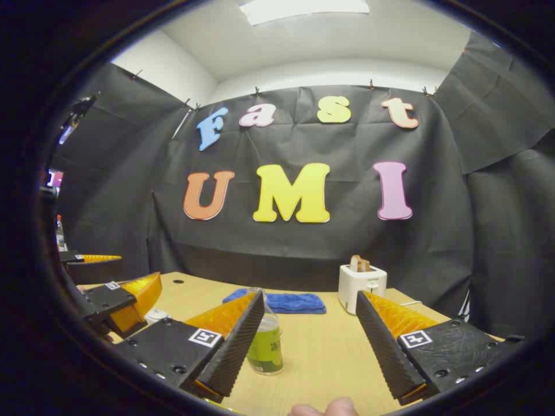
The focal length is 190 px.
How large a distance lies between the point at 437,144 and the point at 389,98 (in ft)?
1.794

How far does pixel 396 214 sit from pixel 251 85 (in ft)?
5.936

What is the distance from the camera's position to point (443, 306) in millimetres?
454

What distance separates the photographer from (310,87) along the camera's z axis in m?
1.111

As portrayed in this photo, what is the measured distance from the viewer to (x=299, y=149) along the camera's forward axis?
910mm

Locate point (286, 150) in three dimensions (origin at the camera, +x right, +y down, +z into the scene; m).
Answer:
(0.038, -0.342, 0.928)

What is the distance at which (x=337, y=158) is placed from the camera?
2.726 ft

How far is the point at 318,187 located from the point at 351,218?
21.7 cm

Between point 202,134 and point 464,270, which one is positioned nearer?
point 464,270

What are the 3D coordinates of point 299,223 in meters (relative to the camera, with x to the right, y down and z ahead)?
(0.095, 0.075, 0.789)

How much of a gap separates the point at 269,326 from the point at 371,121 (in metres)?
1.144

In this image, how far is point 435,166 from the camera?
0.623 meters

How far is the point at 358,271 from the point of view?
0.546 metres

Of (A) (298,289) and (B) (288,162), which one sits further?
(B) (288,162)

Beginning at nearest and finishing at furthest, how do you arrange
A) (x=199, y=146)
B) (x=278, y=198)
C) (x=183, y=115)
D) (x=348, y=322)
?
(x=348, y=322) → (x=278, y=198) → (x=199, y=146) → (x=183, y=115)

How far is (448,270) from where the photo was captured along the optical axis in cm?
49.3

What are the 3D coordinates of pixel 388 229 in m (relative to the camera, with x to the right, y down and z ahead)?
(0.450, 0.101, 0.656)

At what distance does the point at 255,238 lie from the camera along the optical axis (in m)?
0.828

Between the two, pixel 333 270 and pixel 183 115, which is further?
pixel 183 115

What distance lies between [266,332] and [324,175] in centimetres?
75.0

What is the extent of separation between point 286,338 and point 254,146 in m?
1.017

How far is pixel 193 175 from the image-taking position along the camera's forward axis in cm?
107.6

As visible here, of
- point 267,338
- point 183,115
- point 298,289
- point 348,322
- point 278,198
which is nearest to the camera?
point 267,338
